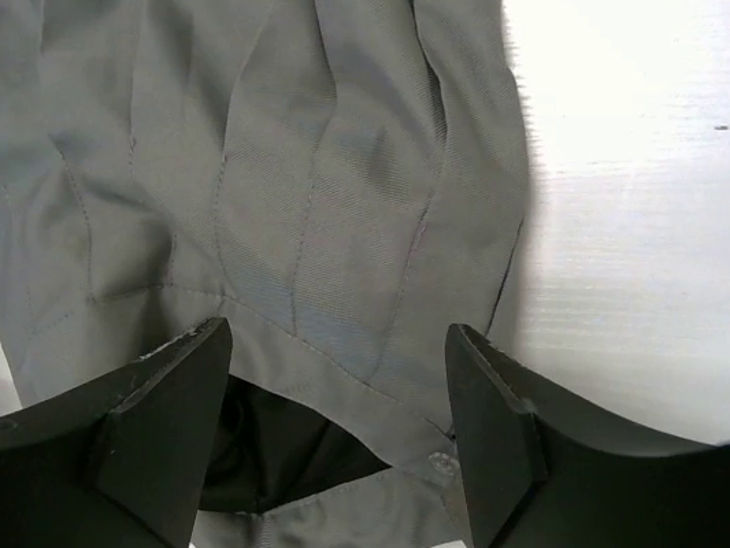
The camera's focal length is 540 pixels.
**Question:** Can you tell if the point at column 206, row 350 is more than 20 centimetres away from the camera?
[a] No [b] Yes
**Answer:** a

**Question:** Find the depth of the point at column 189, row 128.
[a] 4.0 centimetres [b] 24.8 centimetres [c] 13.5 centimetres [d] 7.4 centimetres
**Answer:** b

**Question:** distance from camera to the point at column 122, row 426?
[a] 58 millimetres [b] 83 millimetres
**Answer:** b

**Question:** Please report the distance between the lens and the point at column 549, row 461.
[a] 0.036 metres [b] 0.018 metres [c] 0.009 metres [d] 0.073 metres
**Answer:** d

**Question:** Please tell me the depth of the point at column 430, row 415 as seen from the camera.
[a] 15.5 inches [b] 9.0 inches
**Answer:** b

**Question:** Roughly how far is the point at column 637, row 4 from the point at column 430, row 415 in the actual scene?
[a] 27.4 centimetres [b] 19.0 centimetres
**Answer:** b

